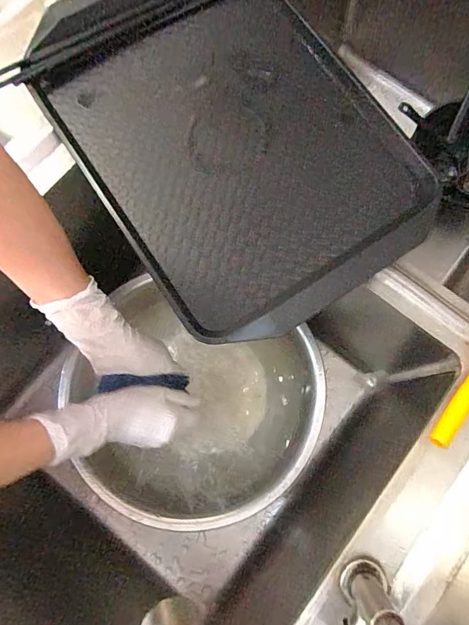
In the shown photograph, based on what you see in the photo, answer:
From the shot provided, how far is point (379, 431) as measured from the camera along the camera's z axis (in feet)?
2.012

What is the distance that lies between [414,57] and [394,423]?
0.643 m

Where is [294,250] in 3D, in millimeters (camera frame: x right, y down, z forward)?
(63, -63, 397)

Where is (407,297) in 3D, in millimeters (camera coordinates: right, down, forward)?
(180, -15, 390)

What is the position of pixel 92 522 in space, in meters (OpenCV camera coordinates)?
(-0.211, 0.316, 0.588)

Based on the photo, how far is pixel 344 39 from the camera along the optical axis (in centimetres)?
74.0

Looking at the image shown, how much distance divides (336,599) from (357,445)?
320 mm

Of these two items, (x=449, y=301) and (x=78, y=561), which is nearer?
(x=449, y=301)

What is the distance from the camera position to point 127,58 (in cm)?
46.1

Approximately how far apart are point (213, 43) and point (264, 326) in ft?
1.122

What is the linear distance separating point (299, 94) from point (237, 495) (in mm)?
514

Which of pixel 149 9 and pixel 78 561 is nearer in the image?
pixel 149 9

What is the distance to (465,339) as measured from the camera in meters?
0.376

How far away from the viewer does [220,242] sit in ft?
1.316

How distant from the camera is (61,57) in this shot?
44.6 centimetres

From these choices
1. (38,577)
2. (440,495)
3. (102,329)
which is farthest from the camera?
(38,577)

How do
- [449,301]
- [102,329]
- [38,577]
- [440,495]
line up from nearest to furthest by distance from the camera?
[440,495]
[449,301]
[102,329]
[38,577]

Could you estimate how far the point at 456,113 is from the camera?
2.218ft

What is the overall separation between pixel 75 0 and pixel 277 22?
0.733 ft

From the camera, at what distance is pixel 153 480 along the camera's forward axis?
549mm

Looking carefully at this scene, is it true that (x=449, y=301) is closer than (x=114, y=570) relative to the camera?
Yes

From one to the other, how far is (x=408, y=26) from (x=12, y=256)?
72.0cm

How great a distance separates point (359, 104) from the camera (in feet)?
1.382
